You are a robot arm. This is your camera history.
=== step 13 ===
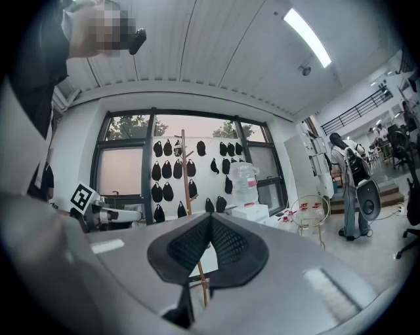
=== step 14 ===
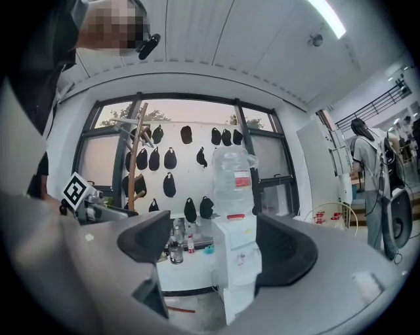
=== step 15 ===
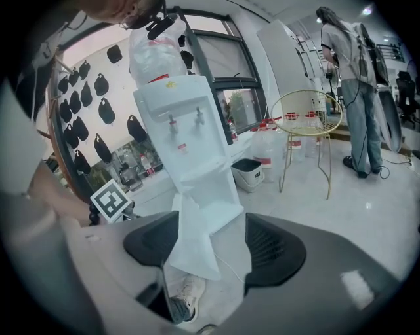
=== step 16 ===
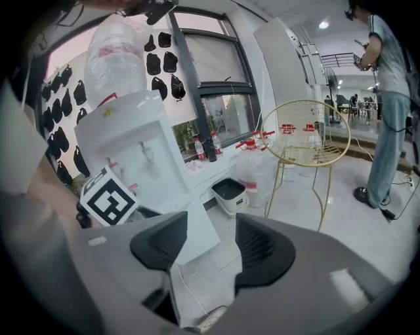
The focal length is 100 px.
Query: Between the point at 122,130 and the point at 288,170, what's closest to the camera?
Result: point at 122,130
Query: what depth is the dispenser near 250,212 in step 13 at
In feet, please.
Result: 2.8
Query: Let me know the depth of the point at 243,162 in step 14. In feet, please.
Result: 2.0
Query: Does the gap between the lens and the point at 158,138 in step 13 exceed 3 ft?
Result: yes
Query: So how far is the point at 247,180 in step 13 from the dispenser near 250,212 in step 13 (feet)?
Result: 1.1
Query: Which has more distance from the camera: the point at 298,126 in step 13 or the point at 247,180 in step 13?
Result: point at 298,126 in step 13
